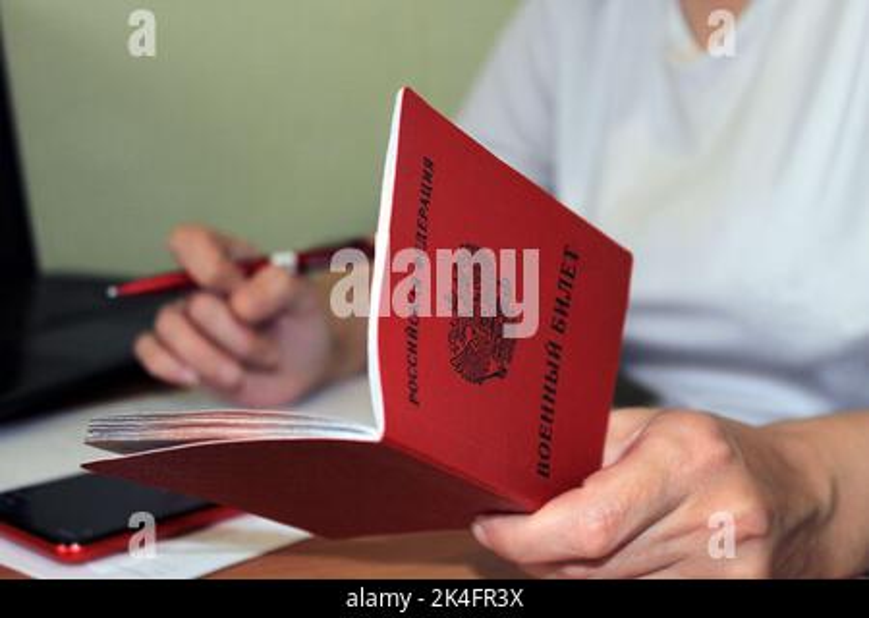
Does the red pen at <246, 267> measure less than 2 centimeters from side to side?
yes
